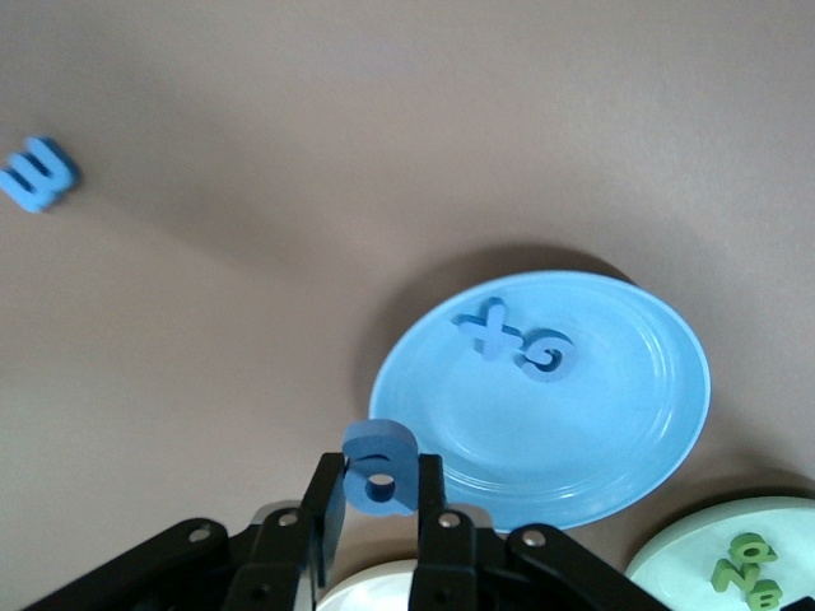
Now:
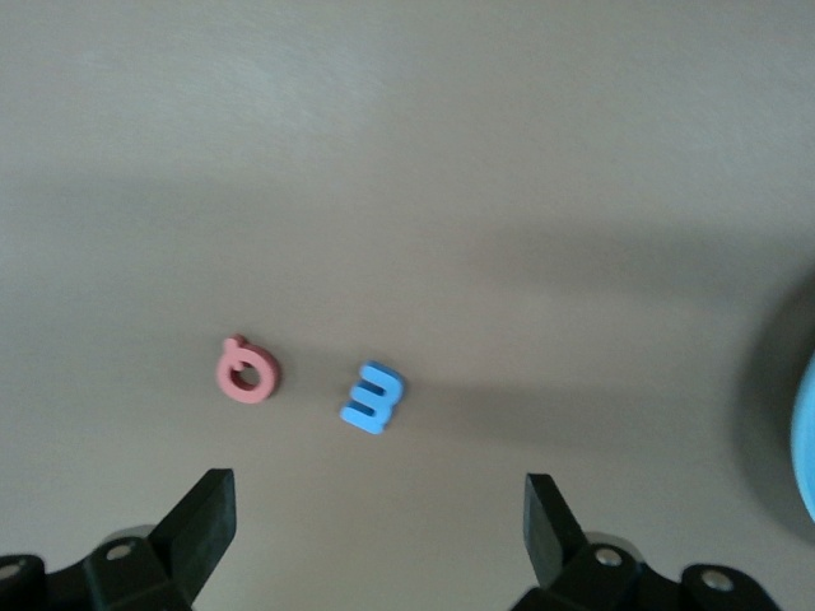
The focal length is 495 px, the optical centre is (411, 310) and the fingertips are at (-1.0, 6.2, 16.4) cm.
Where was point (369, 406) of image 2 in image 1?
[29, 182]
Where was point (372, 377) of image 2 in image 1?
[39, 153]
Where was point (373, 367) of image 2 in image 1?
[44, 143]
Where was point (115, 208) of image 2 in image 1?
out of view
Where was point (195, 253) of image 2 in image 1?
out of view
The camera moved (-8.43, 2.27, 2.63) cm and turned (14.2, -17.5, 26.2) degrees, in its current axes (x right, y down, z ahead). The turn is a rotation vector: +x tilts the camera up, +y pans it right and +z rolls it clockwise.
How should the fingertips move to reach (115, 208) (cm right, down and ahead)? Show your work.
Same point in image 1: out of view, so can't triangulate
Depth by eye: about 25.9 cm
Right of the camera: about -15.7 cm
Down from the camera: about -5.4 cm
From the fingertips = (right, down, depth) - fingertips = (-15.7, -5.4, 25.9) - (-1.0, 6.2, 16.4) = (-14.7, -11.6, 9.5) cm
Is that point where the fingertips would close? no
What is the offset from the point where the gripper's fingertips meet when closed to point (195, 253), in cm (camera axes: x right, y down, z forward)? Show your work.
Same point in image 1: out of view, so can't triangulate
Depth by eye: about 26.1 cm
Right of the camera = (x - centre x) * depth / focal length = (195 - 411) * 26.1 / 495 = -11.4 cm
Down from the camera = (y - centre y) * depth / focal length = (253 - 310) * 26.1 / 495 = -3.0 cm
From the fingertips = (right, down, depth) - fingertips = (-11.4, -3.0, 26.1) - (-1.0, 6.2, 16.4) = (-10.4, -9.2, 9.7) cm
Is that point where the fingertips would close? no
